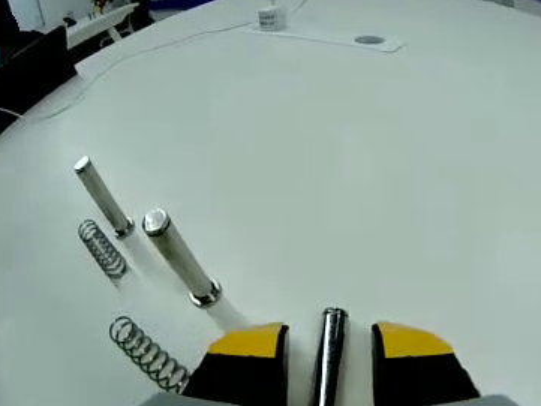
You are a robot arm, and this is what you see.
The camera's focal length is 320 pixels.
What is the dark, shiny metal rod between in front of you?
It is between your two black and yellow gripper fingers.
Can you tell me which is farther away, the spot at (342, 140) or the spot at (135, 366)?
the spot at (342, 140)
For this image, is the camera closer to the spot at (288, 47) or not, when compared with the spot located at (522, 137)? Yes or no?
no
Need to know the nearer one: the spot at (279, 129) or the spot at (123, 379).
the spot at (123, 379)
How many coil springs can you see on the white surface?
Two.
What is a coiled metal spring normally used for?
Storing energy or absorbing force.
